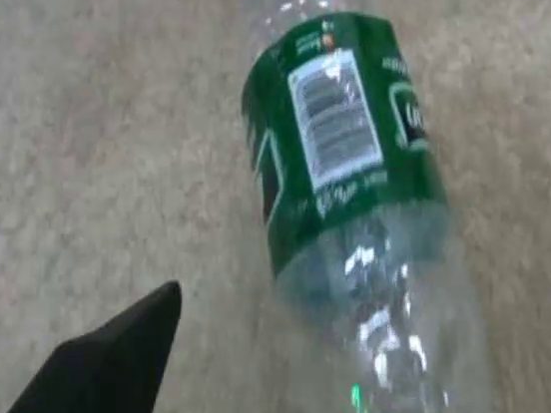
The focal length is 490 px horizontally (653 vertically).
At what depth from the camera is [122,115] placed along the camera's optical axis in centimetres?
23.1

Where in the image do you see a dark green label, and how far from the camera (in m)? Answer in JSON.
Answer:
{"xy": [344, 172], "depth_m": 0.134}

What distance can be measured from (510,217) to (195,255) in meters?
0.122

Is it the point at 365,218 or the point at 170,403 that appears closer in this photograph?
the point at 365,218

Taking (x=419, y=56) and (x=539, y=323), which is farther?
(x=419, y=56)

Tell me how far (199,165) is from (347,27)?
0.087m

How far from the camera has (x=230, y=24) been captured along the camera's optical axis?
0.794 feet

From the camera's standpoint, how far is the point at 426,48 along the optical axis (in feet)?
0.705

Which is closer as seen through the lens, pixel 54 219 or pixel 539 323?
pixel 539 323

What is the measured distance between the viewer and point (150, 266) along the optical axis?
0.649 feet

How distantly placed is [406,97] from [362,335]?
58mm

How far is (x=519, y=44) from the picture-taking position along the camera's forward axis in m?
0.206

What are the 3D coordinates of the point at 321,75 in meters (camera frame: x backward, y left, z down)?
(-0.143, -0.014, -0.029)

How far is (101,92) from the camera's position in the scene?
0.239m

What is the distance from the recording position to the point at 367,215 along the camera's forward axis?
13.3cm

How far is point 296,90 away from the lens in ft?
0.472

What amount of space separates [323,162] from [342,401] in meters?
0.051

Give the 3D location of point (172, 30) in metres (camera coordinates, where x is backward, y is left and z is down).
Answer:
(-0.247, 0.049, -0.064)
